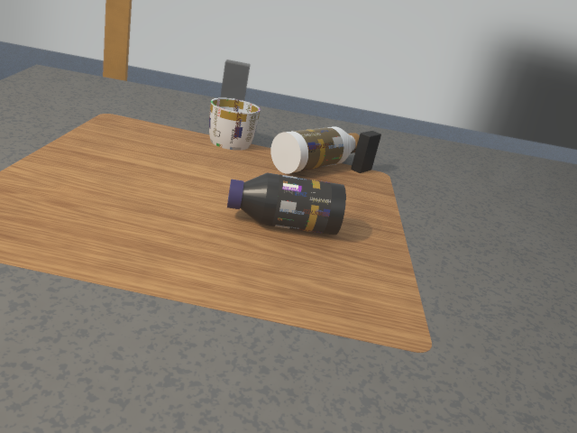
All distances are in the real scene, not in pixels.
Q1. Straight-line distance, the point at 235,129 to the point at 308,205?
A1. About 246 mm.

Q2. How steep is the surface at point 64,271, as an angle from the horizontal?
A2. About 1°.

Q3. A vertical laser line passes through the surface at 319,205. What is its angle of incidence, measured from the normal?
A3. About 62°.

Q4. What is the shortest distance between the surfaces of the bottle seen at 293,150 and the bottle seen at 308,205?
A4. About 109 mm.

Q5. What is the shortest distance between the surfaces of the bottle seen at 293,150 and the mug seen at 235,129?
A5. About 51 mm.

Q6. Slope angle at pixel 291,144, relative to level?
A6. About 90°.

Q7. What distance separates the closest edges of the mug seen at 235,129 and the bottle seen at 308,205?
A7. About 184 mm.

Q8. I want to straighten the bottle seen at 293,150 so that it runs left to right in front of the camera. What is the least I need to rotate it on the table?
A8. About 46°.

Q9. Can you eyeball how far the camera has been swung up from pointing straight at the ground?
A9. About 65°.

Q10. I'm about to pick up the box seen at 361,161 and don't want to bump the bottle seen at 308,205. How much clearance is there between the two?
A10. About 186 mm.

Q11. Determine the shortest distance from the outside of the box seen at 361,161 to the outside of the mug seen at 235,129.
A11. About 146 mm.

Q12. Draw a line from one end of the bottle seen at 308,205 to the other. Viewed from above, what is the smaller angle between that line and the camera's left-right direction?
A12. About 4°.

